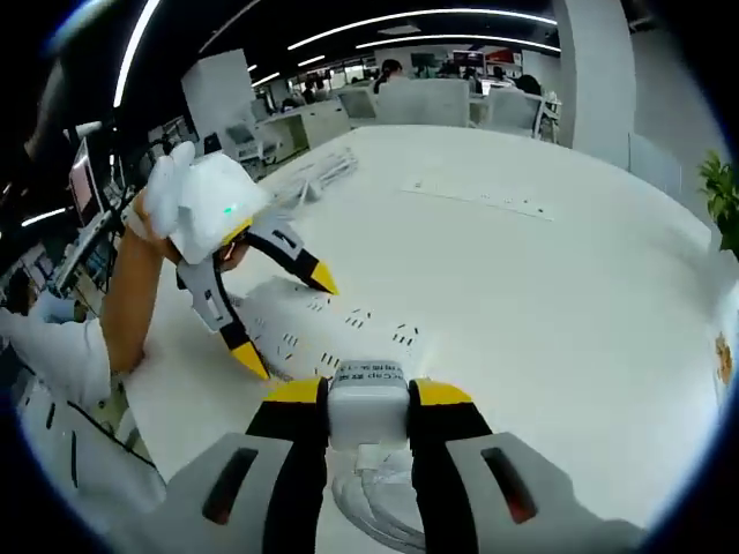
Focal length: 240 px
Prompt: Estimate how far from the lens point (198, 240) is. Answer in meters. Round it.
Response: The depth is 0.12m.

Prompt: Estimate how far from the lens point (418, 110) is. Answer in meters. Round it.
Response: The depth is 0.93m.

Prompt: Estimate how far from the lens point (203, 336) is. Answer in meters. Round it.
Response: The depth is 0.26m.

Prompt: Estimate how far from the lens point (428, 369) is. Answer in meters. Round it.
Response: The depth is 0.19m.

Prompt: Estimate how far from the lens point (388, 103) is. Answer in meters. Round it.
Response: The depth is 0.98m.

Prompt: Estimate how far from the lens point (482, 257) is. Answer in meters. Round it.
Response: The depth is 0.27m.

